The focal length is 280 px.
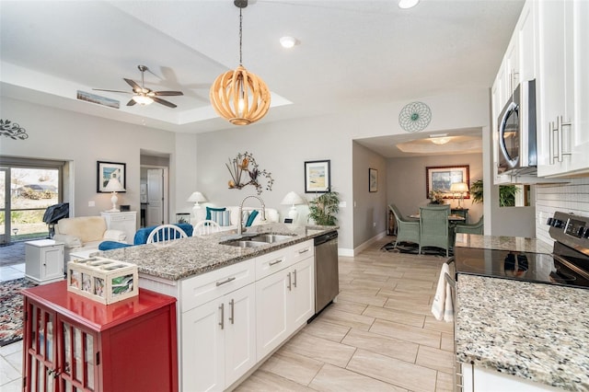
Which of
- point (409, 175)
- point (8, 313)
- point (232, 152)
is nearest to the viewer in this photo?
point (8, 313)

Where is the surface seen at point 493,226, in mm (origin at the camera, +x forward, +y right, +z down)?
(4531, 3183, 493)

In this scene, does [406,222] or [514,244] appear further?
[406,222]

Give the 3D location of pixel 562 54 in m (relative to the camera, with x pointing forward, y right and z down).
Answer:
(1.01, 0.96, -0.50)

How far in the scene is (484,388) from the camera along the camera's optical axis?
70cm

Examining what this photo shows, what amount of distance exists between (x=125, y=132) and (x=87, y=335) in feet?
20.4

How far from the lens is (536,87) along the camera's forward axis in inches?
49.8

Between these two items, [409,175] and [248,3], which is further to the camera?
[409,175]

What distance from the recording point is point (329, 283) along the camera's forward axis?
3.00m

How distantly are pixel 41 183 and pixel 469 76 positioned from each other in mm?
7970

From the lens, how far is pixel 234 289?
1.77 meters

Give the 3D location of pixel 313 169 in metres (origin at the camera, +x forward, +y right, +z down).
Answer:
(5.93, 0.39, -0.55)

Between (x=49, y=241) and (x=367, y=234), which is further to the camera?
(x=367, y=234)

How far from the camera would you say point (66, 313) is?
126cm

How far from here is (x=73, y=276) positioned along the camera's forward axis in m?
1.49

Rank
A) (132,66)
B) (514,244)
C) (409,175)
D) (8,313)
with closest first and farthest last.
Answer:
(514,244) → (8,313) → (132,66) → (409,175)

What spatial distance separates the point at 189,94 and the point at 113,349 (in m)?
4.96

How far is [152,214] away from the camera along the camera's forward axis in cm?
805

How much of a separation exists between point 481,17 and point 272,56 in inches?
81.8

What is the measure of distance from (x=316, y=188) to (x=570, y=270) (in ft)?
15.3

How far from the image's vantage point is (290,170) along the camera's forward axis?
245 inches

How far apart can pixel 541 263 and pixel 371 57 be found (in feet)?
8.92

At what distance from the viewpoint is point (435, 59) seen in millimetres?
3396
